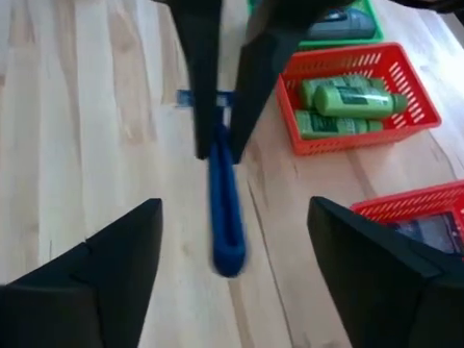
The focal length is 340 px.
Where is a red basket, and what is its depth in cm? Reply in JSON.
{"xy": [377, 60], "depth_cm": 40.2}
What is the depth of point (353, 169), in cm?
37.7
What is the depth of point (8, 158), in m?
0.377
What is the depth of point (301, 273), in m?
0.329
